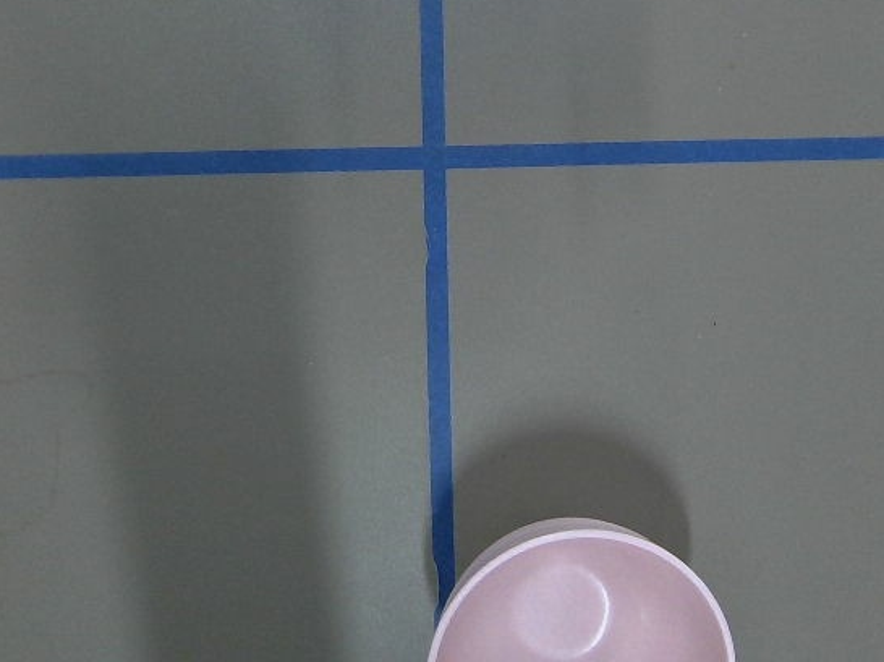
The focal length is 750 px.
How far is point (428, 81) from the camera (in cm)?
32.8
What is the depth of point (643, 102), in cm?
33.3
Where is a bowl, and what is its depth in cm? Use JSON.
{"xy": [583, 589], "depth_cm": 33.9}
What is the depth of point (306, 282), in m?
0.331
